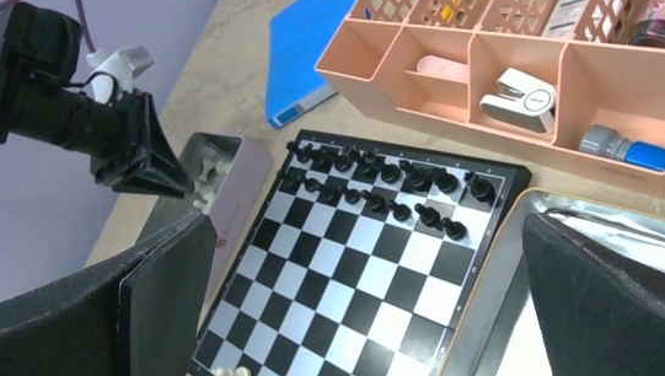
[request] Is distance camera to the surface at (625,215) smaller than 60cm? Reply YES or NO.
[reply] YES
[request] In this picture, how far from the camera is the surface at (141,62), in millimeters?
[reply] 625mm
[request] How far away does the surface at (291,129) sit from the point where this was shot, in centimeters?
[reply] 65.1cm
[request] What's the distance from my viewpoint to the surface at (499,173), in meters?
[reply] 0.428m
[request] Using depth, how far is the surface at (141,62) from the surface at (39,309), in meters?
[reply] 0.589m
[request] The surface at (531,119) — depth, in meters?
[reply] 0.394m
